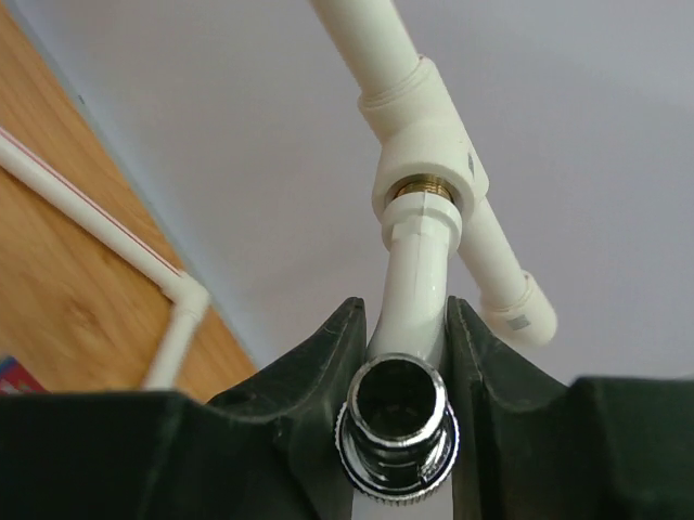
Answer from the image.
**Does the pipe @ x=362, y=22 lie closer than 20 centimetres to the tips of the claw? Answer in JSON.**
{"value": true}

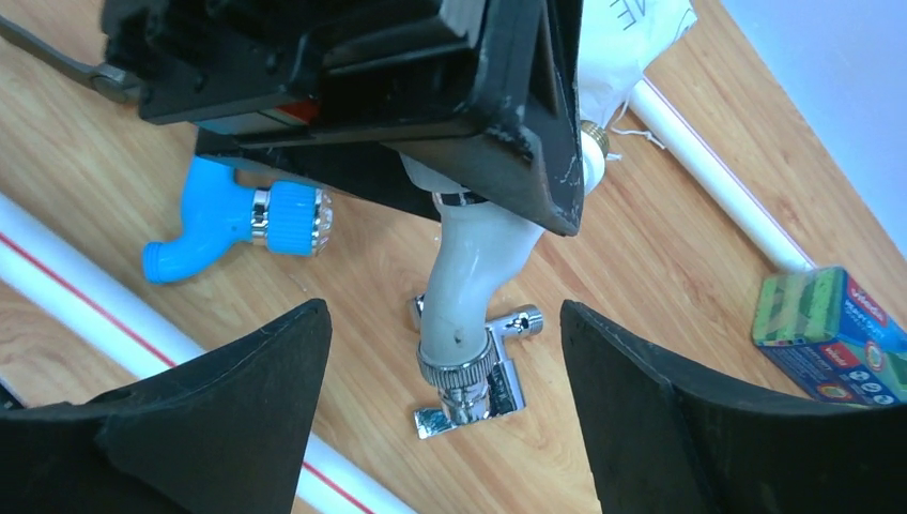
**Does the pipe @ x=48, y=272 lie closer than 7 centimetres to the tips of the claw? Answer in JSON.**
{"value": false}

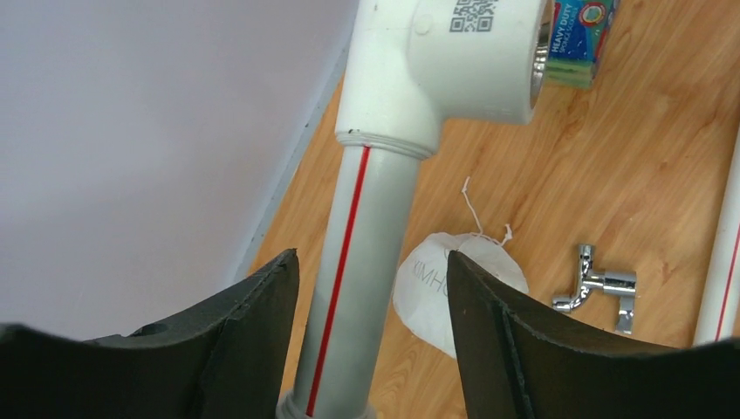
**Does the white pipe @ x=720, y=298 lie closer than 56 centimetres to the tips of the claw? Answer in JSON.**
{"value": true}

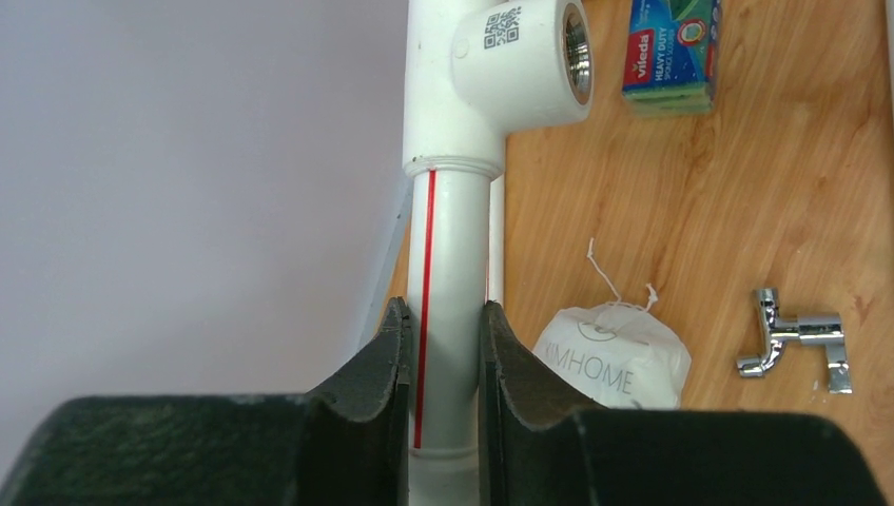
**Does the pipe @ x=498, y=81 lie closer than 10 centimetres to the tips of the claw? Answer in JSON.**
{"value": true}

